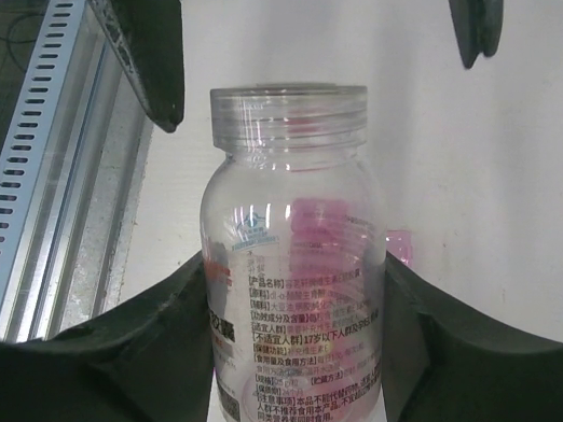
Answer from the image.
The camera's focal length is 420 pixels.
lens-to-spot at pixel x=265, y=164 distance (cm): 9.5
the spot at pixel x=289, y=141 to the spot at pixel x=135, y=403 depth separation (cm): 2.2
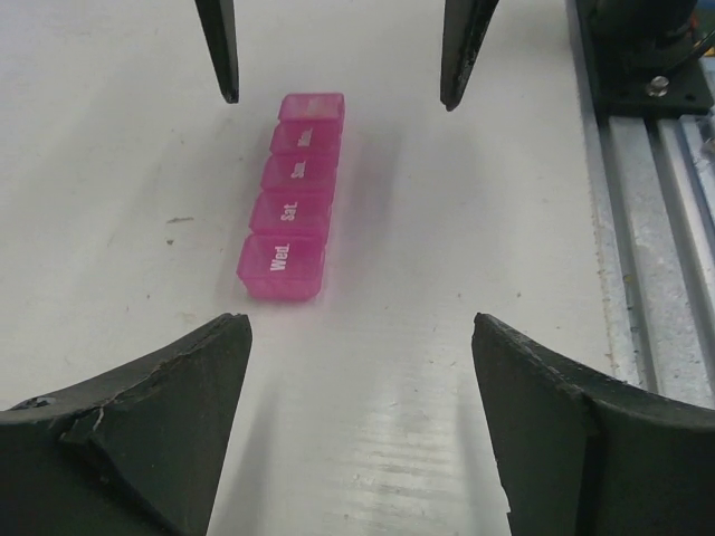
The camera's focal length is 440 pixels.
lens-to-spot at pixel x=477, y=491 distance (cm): 16.8
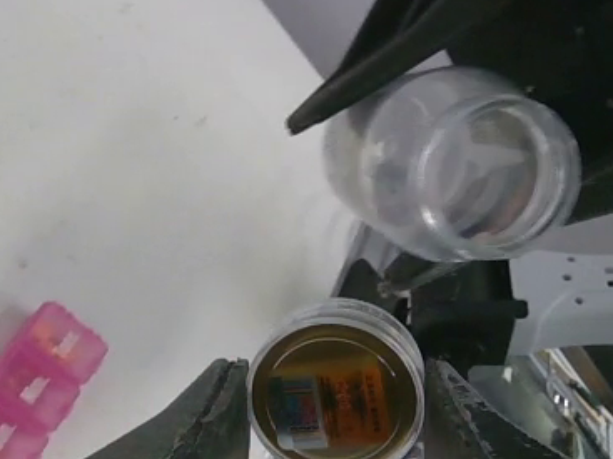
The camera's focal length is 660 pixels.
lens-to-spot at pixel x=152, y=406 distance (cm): 36.5
